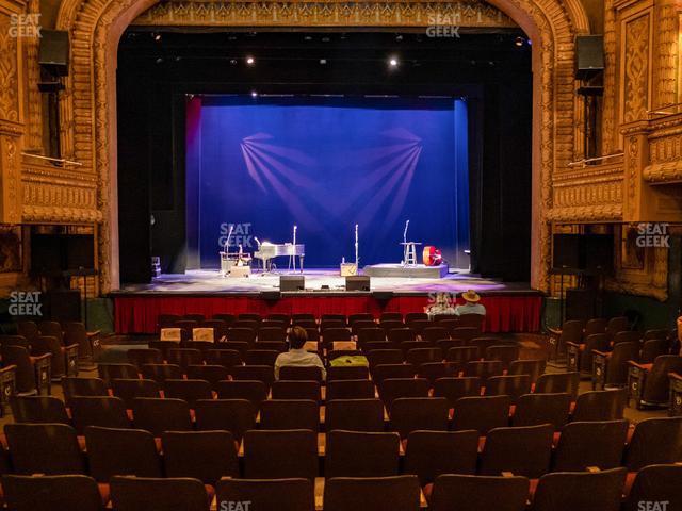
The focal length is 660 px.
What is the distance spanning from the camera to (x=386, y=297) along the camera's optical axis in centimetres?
1253

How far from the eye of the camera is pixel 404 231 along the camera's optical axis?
67.4 ft

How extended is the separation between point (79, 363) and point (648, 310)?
901 cm

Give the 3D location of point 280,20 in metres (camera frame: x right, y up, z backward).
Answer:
(-1.23, 4.79, -13.51)

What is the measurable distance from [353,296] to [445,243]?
8.60 m

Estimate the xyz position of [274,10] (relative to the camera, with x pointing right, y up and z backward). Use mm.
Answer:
(-1357, 5003, -13508)

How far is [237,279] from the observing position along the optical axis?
1608 centimetres

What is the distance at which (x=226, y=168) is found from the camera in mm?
20297

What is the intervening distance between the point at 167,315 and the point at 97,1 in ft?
22.2

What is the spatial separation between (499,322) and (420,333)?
13.5 feet

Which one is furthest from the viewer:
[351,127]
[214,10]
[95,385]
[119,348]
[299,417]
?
[351,127]

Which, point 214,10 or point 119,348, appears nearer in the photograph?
point 119,348

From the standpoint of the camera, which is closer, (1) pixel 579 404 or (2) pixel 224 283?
(1) pixel 579 404

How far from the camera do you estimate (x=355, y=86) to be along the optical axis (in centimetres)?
1584

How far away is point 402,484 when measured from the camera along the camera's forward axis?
2.74m

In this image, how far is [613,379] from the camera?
25.2ft

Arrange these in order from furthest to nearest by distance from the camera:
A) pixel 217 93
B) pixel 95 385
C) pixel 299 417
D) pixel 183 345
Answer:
1. pixel 217 93
2. pixel 183 345
3. pixel 95 385
4. pixel 299 417

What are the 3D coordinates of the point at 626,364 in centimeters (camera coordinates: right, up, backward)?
(332, -127, -773)

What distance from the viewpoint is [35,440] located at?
145 inches

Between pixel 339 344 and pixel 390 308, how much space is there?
5668mm

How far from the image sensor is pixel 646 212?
908 cm

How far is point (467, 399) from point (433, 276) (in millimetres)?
12209

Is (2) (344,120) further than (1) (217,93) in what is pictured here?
Yes
